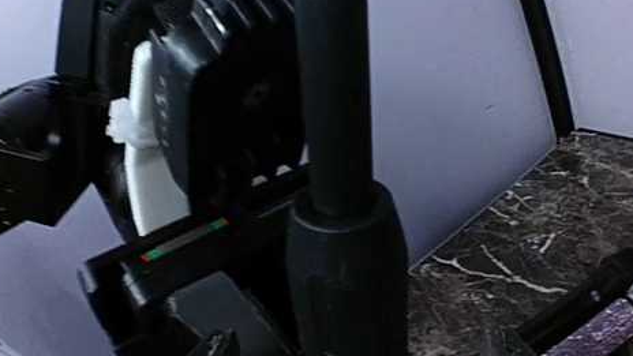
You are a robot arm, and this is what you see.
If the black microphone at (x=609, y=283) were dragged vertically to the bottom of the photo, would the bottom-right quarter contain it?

yes

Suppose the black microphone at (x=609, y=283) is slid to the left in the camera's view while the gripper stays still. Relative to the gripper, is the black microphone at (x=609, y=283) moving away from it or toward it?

toward it

